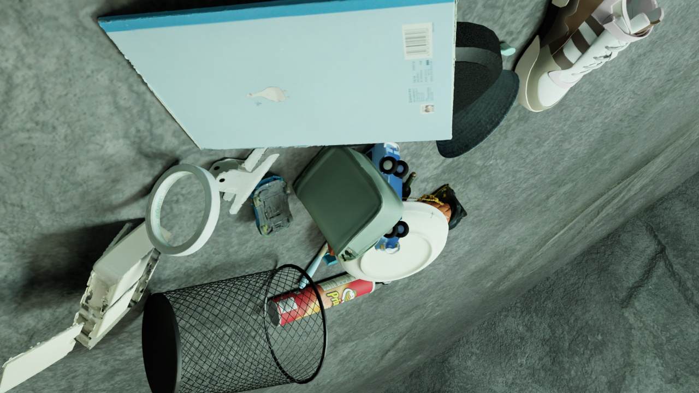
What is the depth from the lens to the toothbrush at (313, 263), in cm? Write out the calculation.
Edge pixels: (327, 243), (299, 288)
Physical span across the view ≈ 9.2 cm
Apparent span = √((327 − 299)² + (288 − 243)²) = 53 px
Focal length ≈ 500 px
Distance = focal length × physical span / apparent span = 500 × 9.2 / 53 = 86.8 cm
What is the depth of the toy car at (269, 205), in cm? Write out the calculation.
Edge pixels: (266, 176), (277, 232)
Physical span across the view ≈ 7.2 cm
Apparent span = √((277 − 266)² + (232 − 176)²) = 57 px
Distance = focal length × physical span / apparent span = 500 × 7.2 / 57 = 63.2 cm
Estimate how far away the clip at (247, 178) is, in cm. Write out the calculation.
Edge pixels: (277, 153), (232, 214)
Physical span across the view ≈ 8.4 cm
Apparent span = √((277 − 232)² + (214 − 153)²) = 76 px
Distance = focal length × physical span / apparent span = 500 × 8.4 / 76 = 55.3 cm
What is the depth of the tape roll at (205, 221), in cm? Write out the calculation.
Edge pixels: (180, 164), (180, 256)
Physical span across the view ≈ 9.2 cm
Apparent span = 256 − 164 = 92 px
Distance = focal length × physical span / apparent span = 500 × 9.2 / 92 = 50.0 cm
